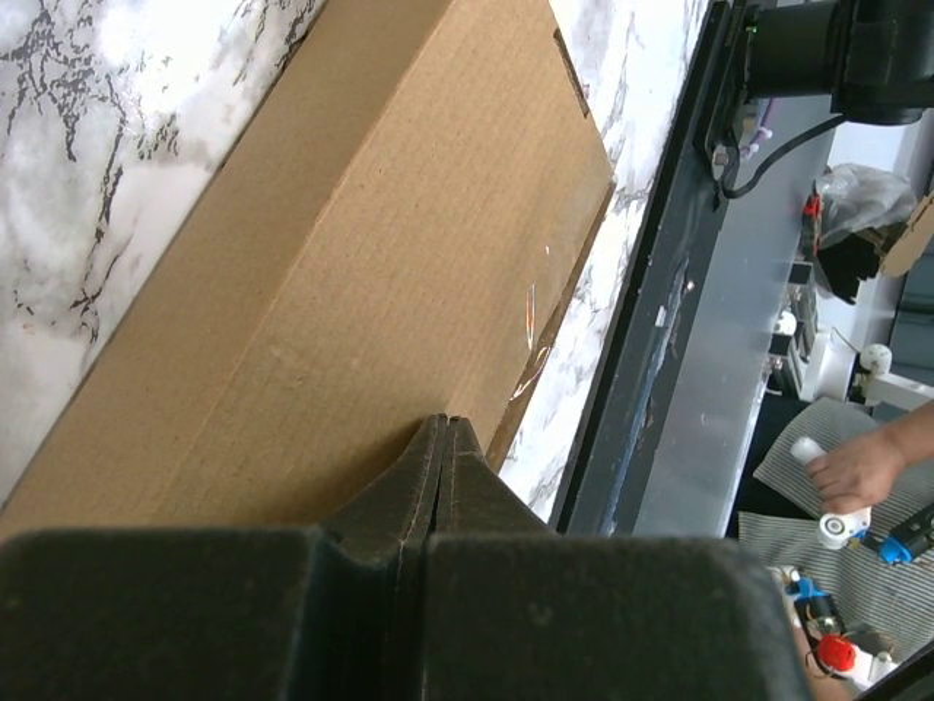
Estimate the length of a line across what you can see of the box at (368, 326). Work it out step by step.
Actual size ≈ 9.9 cm
Endpoints: (192, 214), (503, 413)
Size in pixels = sqrt((503 - 192)^2 + (413 - 214)^2) = 369 px
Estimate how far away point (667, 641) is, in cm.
3.0
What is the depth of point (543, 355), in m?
0.190
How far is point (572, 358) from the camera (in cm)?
32.3
